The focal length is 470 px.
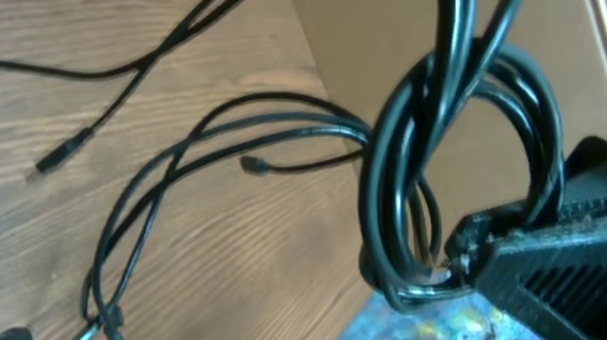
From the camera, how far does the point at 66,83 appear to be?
457 millimetres

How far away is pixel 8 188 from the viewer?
1.264ft

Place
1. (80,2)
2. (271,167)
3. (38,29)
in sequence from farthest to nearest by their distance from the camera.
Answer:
(271,167), (80,2), (38,29)

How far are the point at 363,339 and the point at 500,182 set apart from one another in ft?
1.53

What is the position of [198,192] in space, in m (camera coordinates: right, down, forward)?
(-0.128, 0.028, 0.569)

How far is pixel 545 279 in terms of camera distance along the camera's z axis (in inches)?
5.87

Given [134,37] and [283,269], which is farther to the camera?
[283,269]

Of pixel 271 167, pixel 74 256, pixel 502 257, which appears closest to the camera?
pixel 502 257

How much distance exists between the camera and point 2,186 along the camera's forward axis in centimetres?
38.1

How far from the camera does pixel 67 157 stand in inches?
17.22

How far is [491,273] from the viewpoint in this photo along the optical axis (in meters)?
0.14

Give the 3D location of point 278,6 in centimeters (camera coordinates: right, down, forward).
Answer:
(-4.5, -28.7, 84.2)

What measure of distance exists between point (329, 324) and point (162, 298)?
322 mm

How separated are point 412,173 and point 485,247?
47 mm

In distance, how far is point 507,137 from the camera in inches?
30.58

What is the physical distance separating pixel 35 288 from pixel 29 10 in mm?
266

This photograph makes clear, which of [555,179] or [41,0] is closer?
[555,179]

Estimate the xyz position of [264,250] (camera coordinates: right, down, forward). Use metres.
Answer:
(-0.055, 0.111, 0.643)

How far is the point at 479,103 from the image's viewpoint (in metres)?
0.78

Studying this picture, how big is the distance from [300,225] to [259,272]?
0.13 m

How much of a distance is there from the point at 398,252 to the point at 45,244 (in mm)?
382

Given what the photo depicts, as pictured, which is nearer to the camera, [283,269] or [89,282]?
[89,282]

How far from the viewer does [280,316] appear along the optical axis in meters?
0.64
